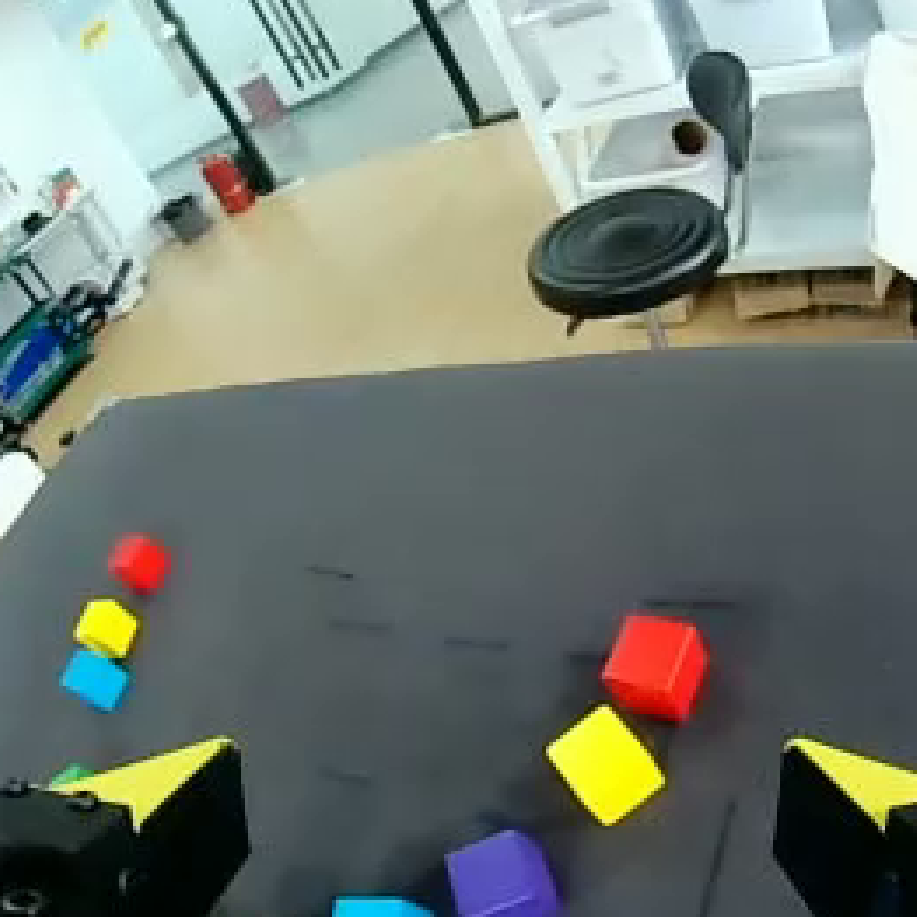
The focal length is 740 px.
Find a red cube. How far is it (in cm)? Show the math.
Location: (659, 659)
Edge pixels: (638, 712), (675, 621)
Size in the image = √((675 - 638)² + (712 - 621)²) = 98 px
Physical size ≈ 4.0 cm
Depth = focal length · physical size / size in the image = 740 · 4.0 / 98 = 30.2 cm
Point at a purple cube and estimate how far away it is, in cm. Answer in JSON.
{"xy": [502, 883], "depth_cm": 23.7}
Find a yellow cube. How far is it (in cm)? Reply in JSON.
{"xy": [610, 771], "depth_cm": 25.7}
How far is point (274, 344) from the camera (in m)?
2.606
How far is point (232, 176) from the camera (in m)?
4.148
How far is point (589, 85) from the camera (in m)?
1.333
